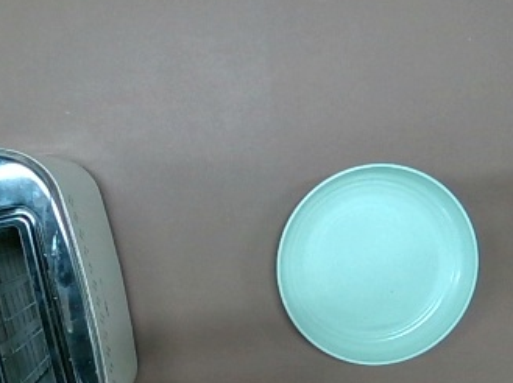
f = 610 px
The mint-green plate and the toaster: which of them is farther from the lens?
The mint-green plate.
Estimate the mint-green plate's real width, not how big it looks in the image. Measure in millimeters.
About 197 mm.
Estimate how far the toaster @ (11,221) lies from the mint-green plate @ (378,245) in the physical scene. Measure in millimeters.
About 357 mm.
